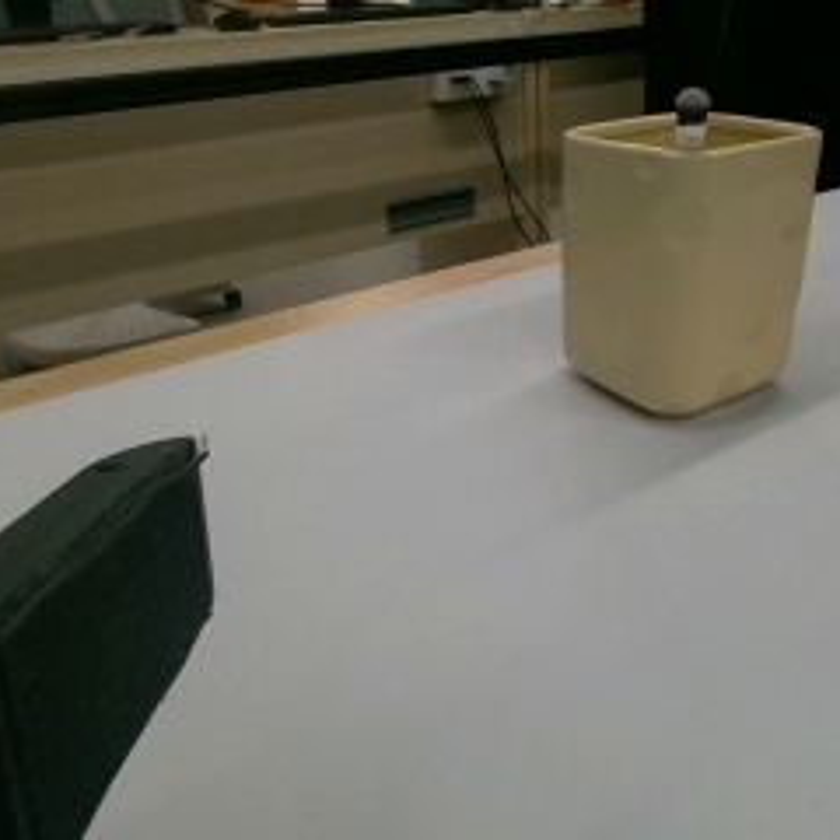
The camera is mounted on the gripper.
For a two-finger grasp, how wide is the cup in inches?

3.8

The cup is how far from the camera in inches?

11.1

